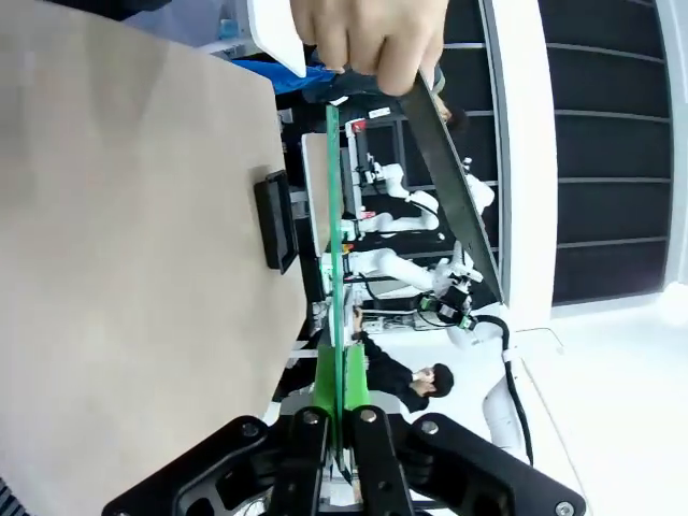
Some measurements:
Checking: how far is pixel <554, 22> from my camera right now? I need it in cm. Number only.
347.2
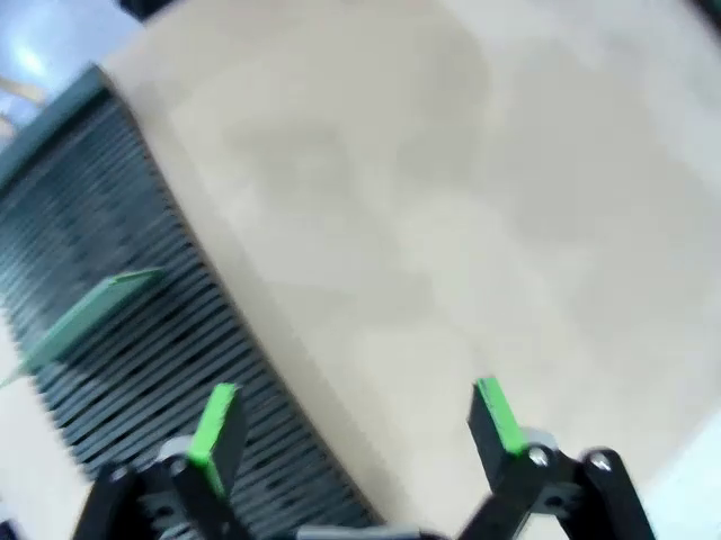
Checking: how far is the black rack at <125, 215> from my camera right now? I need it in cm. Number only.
24.9
